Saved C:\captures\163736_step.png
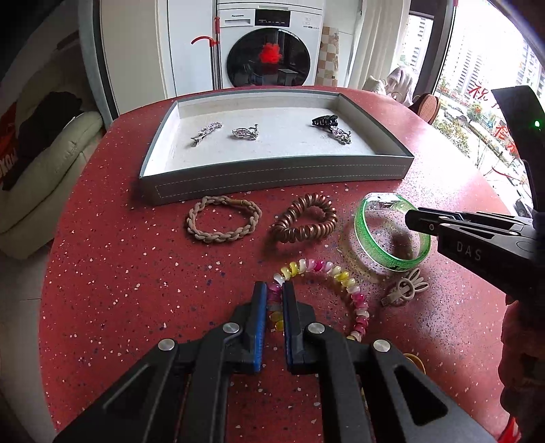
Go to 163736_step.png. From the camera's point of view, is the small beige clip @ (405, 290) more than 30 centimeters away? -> no
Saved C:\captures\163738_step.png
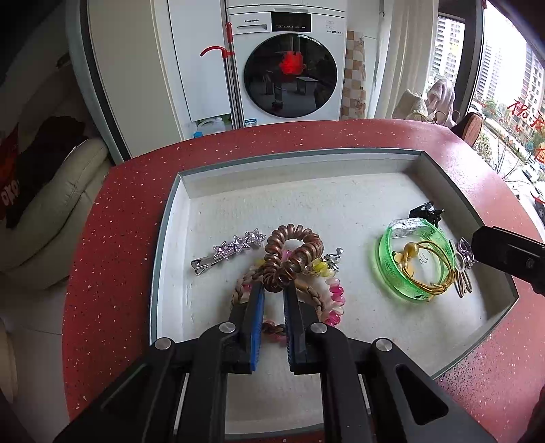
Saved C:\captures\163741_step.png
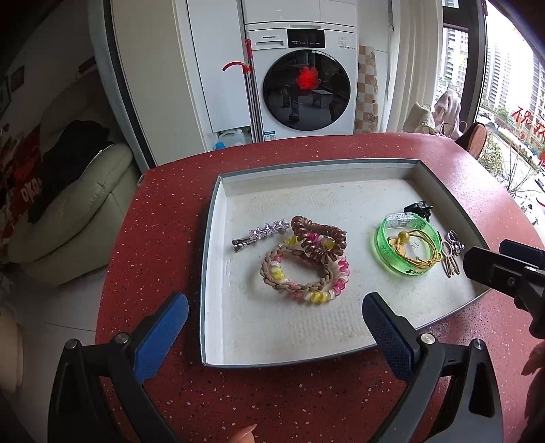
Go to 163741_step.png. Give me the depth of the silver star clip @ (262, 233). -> 21.4 centimeters
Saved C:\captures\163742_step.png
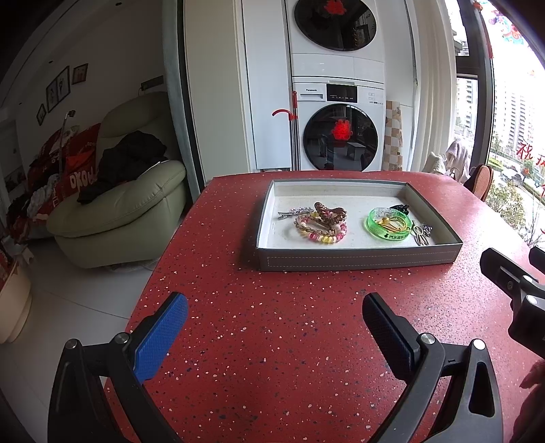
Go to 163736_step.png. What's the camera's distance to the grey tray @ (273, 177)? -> 18.6 centimeters
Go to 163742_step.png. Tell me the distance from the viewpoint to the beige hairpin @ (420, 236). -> 27.5 centimeters
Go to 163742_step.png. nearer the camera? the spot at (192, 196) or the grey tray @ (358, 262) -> the grey tray @ (358, 262)
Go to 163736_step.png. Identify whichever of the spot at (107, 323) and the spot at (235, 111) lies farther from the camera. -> the spot at (235, 111)
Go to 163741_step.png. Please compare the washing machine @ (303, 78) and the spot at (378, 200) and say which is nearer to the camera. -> the spot at (378, 200)
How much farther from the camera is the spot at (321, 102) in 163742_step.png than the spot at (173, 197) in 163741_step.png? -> 76.8 centimeters
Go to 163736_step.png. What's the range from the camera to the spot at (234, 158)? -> 21.9 centimeters
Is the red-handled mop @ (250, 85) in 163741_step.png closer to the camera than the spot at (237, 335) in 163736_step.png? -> no
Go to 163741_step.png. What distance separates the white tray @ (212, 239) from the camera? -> 19.6 centimeters
